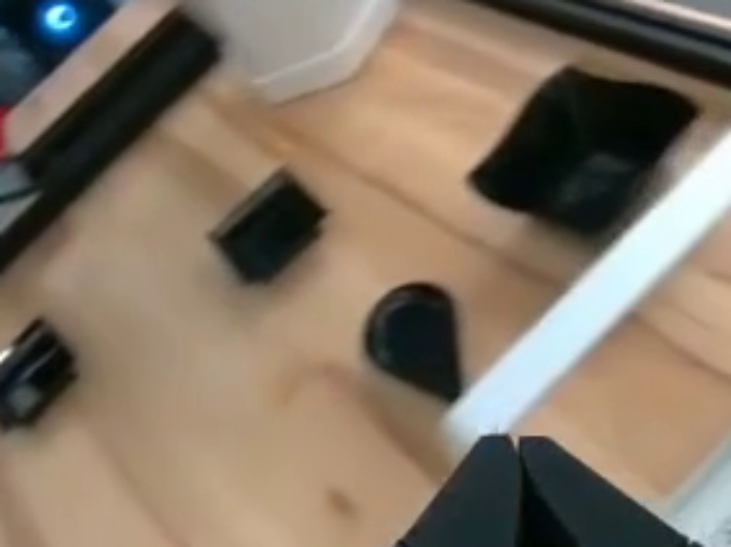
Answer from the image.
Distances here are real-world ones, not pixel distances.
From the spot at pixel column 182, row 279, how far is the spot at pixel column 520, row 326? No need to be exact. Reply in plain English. Measured in 3D, the distance from the spot at pixel column 182, row 279 to the spot at pixel column 520, row 326 is 9 in.
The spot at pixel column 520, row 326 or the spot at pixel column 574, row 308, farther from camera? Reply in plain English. When the spot at pixel column 520, row 326 and the spot at pixel column 574, row 308 are compared by camera distance, the farther is the spot at pixel column 520, row 326.
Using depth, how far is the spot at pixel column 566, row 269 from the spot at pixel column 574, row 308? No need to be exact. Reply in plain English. Between the spot at pixel column 566, row 269 and the spot at pixel column 574, row 308, the distance is 8 in.
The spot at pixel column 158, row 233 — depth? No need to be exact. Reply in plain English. From where the picture was taken, the spot at pixel column 158, row 233 is about 23 in away.
